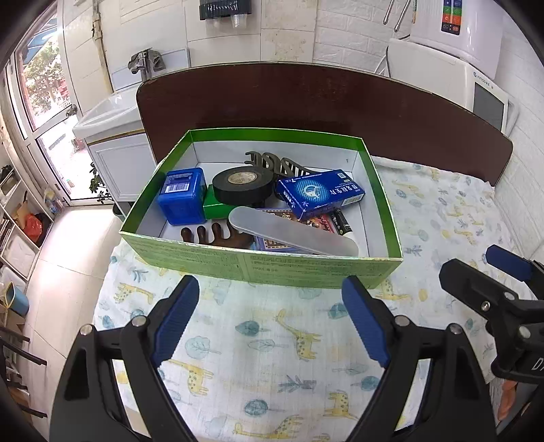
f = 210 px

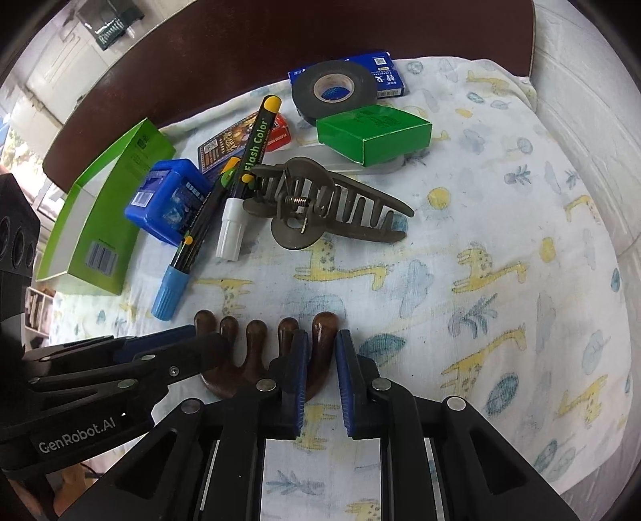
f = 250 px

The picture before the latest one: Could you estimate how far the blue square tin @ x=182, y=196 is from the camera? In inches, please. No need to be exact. 9in
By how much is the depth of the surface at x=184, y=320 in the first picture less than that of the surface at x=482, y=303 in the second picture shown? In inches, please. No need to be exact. 1in
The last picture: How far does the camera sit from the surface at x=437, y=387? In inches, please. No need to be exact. 4in
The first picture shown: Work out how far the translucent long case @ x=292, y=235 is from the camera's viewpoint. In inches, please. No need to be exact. 8in
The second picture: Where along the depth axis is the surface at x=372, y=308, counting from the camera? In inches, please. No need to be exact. 5in
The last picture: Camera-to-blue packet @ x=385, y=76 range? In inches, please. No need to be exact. 7in
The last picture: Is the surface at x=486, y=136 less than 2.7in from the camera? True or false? False
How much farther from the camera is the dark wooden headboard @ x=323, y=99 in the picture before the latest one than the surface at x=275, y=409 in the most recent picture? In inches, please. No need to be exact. 8in
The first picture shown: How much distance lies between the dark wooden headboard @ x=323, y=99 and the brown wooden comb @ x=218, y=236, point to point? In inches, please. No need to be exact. 10in
